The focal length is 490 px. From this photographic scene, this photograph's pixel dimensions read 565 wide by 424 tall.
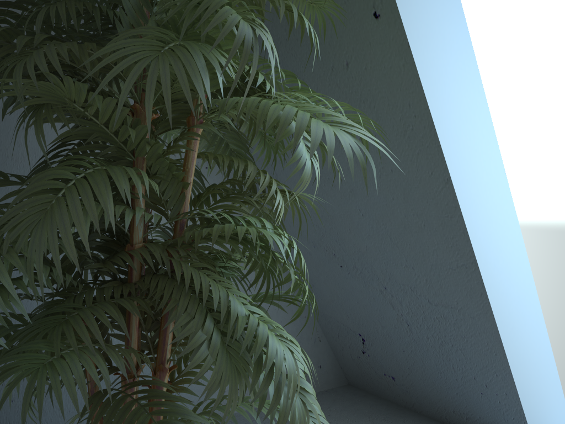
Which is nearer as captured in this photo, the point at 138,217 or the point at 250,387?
the point at 250,387

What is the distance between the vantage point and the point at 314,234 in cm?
230

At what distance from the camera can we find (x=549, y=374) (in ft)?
7.09

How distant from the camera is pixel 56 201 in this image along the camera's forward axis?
0.69 metres

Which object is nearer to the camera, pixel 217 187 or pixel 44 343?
pixel 44 343

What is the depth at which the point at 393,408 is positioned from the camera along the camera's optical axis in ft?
8.71

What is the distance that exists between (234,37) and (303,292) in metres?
0.60

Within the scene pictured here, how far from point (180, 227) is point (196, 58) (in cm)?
43

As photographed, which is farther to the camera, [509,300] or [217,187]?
[509,300]

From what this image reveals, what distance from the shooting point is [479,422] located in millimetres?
2273

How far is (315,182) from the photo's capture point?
207 centimetres

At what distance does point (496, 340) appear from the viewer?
1.87 metres

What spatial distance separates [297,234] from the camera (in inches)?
95.0

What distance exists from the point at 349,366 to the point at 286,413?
2.18m

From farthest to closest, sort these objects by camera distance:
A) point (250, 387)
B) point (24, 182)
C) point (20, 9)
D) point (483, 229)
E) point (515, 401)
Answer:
point (515, 401), point (483, 229), point (20, 9), point (24, 182), point (250, 387)

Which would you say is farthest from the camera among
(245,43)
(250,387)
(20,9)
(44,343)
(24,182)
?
(20,9)

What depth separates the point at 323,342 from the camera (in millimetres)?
2836

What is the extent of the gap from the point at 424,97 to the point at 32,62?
1128 mm

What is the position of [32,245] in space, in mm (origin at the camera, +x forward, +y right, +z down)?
(663, -338, 46)

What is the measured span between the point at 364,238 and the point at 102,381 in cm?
124

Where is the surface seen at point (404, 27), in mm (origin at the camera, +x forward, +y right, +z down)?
(1392, 346, -525)

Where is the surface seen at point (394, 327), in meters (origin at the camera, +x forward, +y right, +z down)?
(2.30, 0.52, 0.54)

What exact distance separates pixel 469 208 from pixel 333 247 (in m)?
0.74
